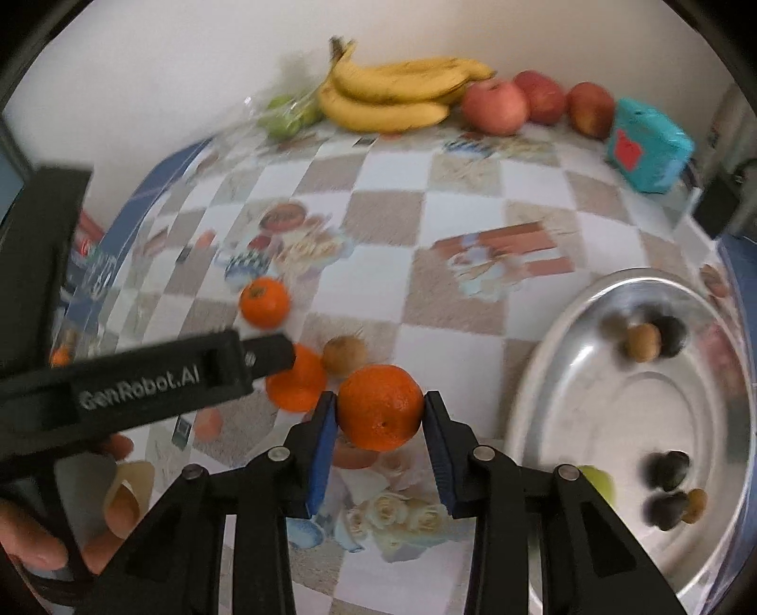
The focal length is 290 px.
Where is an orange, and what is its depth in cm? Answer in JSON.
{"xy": [379, 406], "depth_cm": 10.7}
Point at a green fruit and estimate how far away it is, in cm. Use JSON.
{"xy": [597, 477], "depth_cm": 9.7}
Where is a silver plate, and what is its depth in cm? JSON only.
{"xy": [592, 406], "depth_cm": 13.4}
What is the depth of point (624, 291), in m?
0.13
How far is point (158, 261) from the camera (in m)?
0.29
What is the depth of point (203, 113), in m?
0.40
